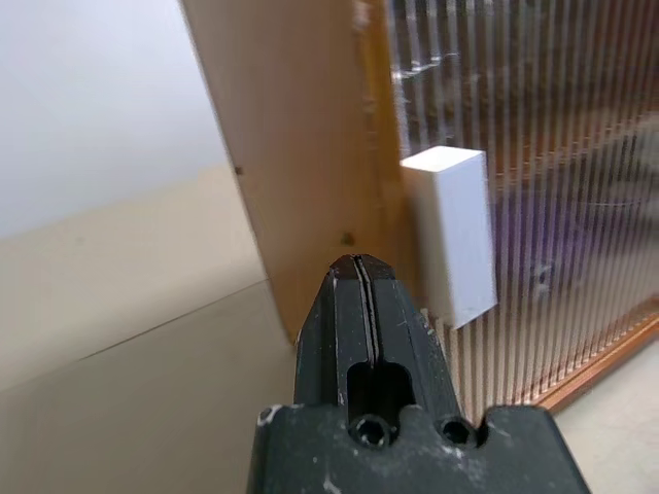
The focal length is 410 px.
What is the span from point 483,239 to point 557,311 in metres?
0.107

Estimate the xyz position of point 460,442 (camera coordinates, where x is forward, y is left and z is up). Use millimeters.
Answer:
(62, -20, -30)

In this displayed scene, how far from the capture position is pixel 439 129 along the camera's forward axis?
115 millimetres

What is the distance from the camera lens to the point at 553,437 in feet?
0.197

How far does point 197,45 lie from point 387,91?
18.5 cm

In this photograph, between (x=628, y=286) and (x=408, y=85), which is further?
(x=628, y=286)

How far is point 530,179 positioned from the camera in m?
0.151

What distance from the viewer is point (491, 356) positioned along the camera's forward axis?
0.187 metres

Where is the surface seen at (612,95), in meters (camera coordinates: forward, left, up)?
(0.156, -0.110, 0.060)

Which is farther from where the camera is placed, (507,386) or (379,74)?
(507,386)

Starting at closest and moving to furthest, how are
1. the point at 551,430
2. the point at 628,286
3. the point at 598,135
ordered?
the point at 551,430 → the point at 598,135 → the point at 628,286

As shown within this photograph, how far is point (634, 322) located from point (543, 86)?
0.618 feet

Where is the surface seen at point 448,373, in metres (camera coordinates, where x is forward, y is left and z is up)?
(0.069, -0.020, -0.021)

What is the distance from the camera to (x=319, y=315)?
80 mm

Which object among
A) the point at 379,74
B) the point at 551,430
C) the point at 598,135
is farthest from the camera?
the point at 598,135

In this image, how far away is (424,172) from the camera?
11.5cm

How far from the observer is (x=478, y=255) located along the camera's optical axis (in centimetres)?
12.6

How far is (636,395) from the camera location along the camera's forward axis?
222 mm

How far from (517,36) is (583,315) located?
0.518 ft

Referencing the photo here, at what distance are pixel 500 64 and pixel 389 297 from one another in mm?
92

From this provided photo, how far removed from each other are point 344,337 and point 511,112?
4.11 inches

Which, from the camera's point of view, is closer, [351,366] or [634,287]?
[351,366]

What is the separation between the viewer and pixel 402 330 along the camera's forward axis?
0.074 m
